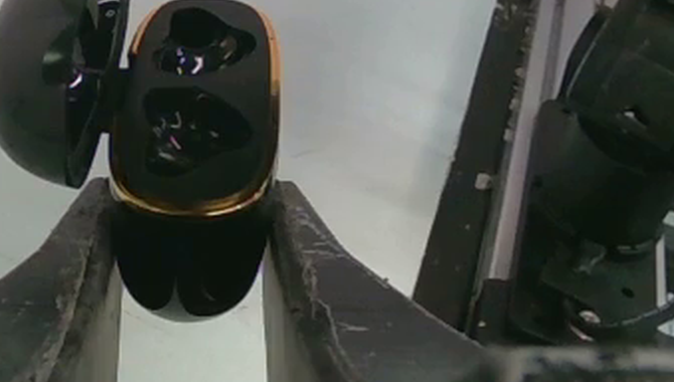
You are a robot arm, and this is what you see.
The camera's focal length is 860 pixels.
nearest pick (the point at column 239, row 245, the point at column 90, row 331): the point at column 90, row 331
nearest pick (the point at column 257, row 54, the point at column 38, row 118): the point at column 38, row 118
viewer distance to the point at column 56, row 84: 3.9 inches
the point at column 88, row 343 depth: 3.3 inches
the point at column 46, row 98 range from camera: 3.9 inches
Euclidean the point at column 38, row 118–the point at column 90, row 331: 1.1 inches
